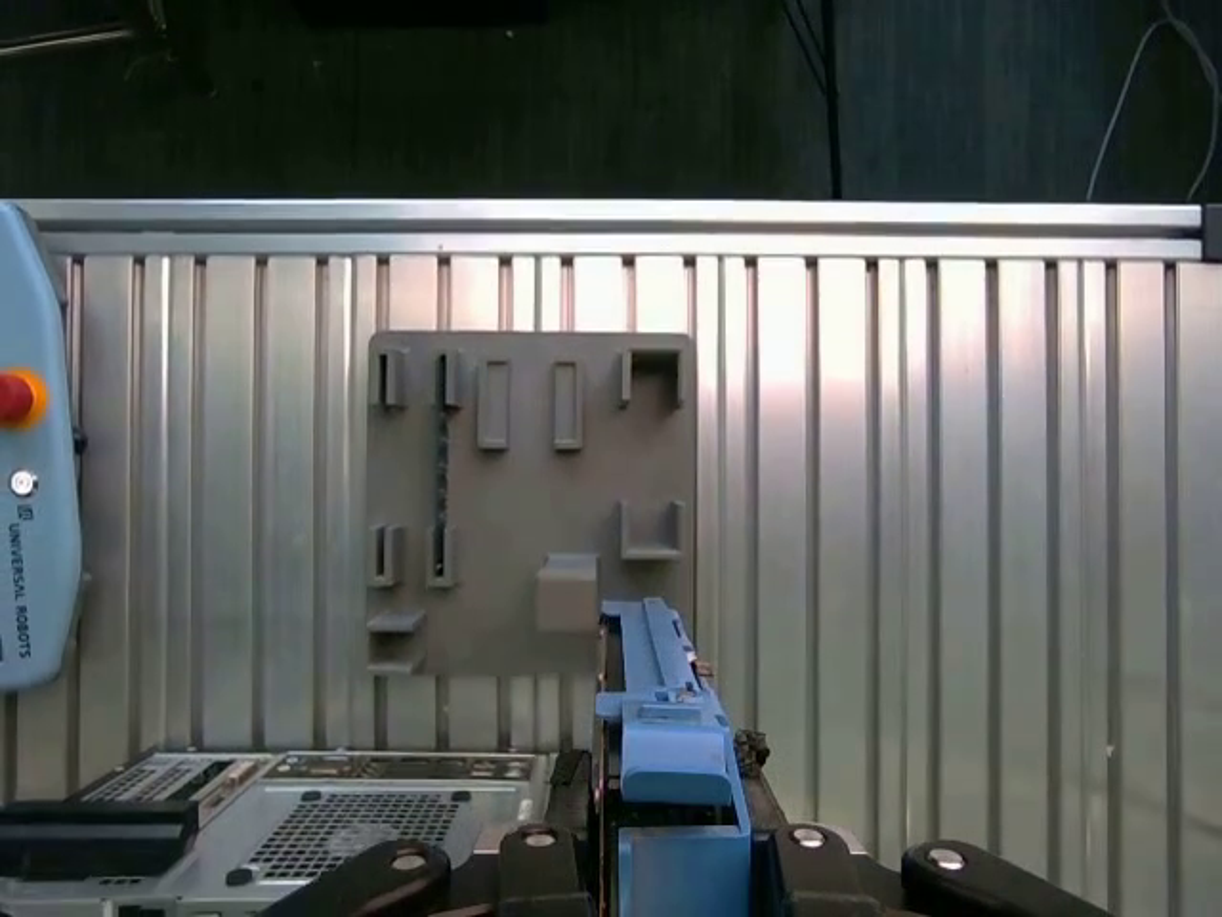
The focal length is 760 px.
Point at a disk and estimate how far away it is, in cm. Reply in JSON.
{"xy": [667, 734], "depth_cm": 13.0}
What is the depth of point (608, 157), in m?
1.291
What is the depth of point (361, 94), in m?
1.287
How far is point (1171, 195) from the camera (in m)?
1.314
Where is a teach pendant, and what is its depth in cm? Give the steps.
Pixel: (29, 518)
Endpoints: (42, 245), (42, 682)
Span in pixels = 682 - 245 = 437 px
True span: about 26.2 cm
Depth = focal length * true span / span in pixels = 760 * 26.2 / 437 = 45.6 cm
